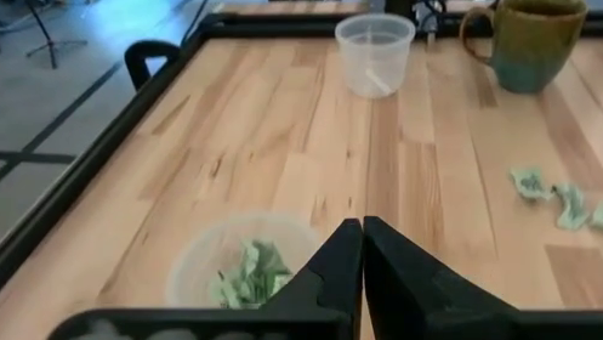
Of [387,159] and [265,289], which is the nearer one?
[265,289]

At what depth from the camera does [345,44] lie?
51.4 centimetres

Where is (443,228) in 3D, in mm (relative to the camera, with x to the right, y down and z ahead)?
(136, 56, 367)

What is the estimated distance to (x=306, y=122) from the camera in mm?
523

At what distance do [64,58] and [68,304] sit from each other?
10.201 ft

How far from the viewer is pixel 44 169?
1.949m

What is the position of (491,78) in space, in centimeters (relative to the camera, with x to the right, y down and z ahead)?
(28.2, -13.5, 55.9)

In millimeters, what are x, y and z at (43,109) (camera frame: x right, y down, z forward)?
(-1508, -352, 2395)

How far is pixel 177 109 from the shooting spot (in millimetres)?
574

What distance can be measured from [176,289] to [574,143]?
0.449 meters

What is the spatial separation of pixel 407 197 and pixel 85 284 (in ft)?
1.029

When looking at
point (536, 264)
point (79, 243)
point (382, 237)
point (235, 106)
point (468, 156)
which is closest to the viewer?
point (382, 237)

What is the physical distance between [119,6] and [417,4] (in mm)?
3753

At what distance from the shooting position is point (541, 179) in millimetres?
400

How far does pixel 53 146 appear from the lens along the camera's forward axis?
2.095 m

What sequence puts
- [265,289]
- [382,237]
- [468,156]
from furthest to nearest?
[468,156]
[265,289]
[382,237]

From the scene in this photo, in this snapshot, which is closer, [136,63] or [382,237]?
[382,237]

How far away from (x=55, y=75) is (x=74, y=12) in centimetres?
129.6

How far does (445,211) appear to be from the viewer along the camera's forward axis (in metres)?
0.382

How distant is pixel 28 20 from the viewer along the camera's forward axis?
11.908ft

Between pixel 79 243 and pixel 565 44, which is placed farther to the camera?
pixel 565 44

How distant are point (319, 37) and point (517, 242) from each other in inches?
20.21

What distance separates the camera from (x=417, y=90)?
553 mm
